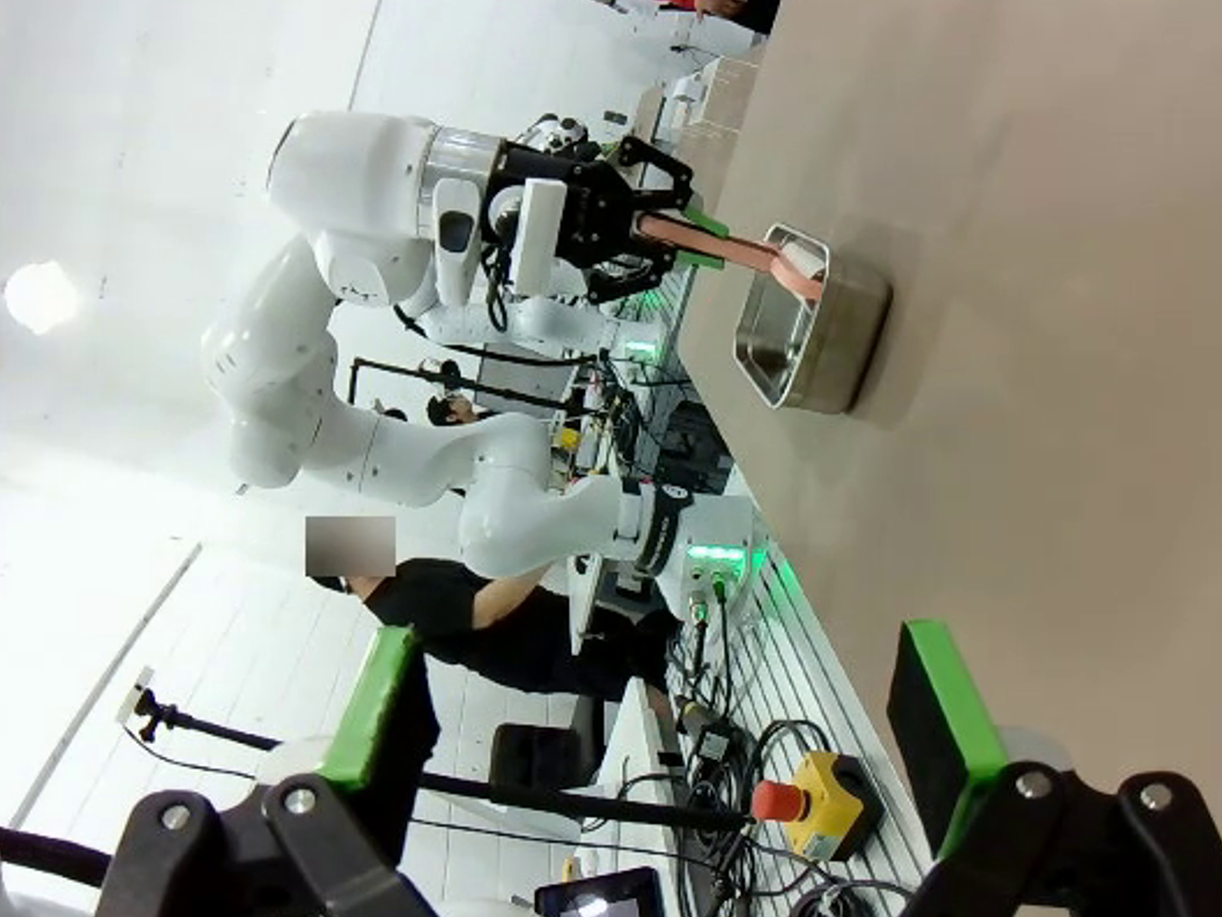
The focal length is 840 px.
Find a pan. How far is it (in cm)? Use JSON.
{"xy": [813, 346], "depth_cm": 57.6}
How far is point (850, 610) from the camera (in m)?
0.545
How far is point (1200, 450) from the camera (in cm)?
29.0
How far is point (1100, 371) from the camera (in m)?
0.361
